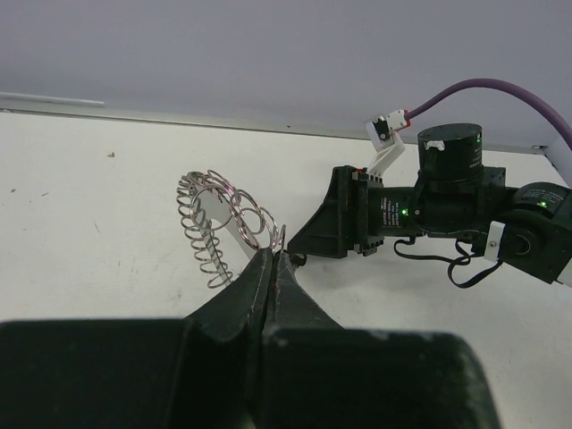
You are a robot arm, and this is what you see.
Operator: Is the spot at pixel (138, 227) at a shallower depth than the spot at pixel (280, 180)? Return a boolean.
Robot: True
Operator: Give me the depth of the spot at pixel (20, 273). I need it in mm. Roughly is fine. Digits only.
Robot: 374
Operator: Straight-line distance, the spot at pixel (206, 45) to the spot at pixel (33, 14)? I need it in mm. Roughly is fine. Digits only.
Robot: 210
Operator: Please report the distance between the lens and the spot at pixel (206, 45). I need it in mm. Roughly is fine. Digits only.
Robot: 503
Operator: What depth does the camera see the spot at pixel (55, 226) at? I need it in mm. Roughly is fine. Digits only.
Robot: 414
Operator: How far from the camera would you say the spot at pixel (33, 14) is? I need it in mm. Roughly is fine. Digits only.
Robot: 430
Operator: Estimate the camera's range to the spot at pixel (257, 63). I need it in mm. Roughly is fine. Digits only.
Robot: 541
